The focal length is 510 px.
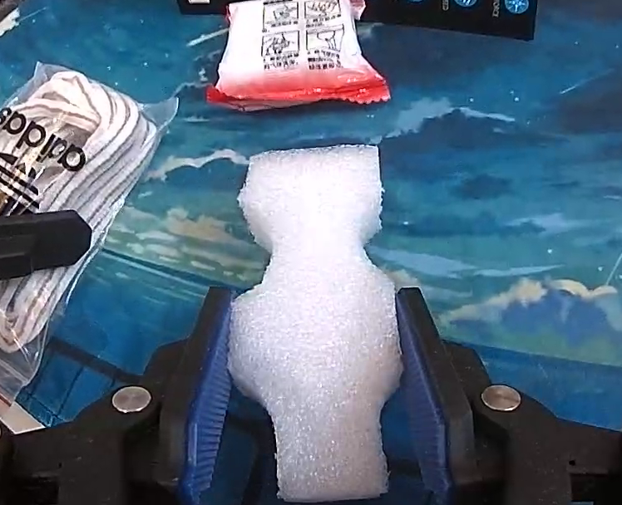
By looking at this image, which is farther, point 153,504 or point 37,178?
point 37,178

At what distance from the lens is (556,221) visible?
131mm

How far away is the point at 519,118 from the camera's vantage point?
5.99 inches

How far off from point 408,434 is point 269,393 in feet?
0.117

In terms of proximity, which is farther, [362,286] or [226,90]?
[226,90]

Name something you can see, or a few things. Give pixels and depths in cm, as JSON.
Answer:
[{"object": "bag", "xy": [57, 150], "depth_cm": 14.2}]

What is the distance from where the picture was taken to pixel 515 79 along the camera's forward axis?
0.530 ft

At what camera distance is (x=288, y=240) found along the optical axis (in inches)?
4.50

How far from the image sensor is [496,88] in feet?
0.526

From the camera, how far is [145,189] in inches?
6.56

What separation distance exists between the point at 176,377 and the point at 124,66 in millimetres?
175

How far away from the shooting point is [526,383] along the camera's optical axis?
110mm

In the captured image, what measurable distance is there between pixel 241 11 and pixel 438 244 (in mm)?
120

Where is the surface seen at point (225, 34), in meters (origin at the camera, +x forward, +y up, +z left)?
(0.205, 0.094, 0.038)

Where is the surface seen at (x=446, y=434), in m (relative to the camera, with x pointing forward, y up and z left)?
(0.073, -0.029, -0.021)

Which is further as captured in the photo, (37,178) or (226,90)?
(226,90)

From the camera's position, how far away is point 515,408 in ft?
0.250
